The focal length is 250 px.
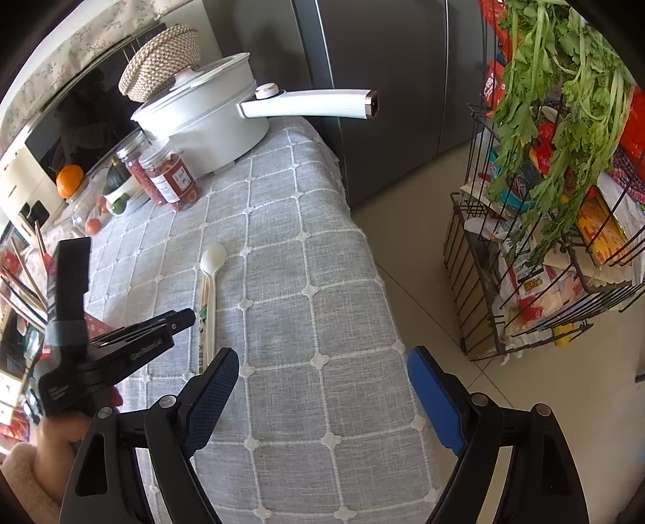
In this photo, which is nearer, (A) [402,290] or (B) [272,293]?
(B) [272,293]

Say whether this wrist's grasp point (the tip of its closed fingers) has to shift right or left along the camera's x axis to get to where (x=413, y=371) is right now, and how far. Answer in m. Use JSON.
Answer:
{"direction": "right", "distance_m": 0.039}

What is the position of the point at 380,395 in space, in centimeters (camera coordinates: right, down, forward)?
(4.5, 9.1, 18.4)

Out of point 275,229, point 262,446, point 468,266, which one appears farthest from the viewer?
point 468,266

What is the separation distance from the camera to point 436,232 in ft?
2.001

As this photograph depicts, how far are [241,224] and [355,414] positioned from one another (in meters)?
0.262

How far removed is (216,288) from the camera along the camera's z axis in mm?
267

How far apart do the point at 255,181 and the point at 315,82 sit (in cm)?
25.5

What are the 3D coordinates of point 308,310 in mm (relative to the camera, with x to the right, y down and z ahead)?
(-15, 26, 234)

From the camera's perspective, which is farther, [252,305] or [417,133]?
[417,133]

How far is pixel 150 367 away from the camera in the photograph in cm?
23.2

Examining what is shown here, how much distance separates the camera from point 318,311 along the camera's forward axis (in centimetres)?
23.1

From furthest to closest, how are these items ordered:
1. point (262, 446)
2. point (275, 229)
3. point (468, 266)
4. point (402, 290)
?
point (402, 290), point (468, 266), point (275, 229), point (262, 446)

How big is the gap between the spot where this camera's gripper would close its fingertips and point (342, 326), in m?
0.091

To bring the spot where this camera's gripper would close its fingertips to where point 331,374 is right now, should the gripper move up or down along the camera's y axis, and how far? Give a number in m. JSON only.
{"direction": "down", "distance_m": 0.040}

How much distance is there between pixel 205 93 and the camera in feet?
0.813

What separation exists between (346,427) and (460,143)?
1.008 metres

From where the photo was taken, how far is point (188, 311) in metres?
0.224

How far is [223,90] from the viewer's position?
26.3 cm

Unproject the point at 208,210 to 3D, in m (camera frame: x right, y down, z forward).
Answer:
(-0.177, -0.112, 0.338)

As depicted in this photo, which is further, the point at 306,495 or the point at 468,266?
the point at 468,266

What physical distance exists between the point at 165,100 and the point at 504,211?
1.592 feet

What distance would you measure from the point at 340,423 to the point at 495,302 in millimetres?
276

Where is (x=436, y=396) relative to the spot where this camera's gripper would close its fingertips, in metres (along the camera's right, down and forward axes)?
(0.041, 0.005, -0.050)

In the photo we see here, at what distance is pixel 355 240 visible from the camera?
0.268m

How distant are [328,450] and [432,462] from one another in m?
0.087

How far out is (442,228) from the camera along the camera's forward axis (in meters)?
0.612
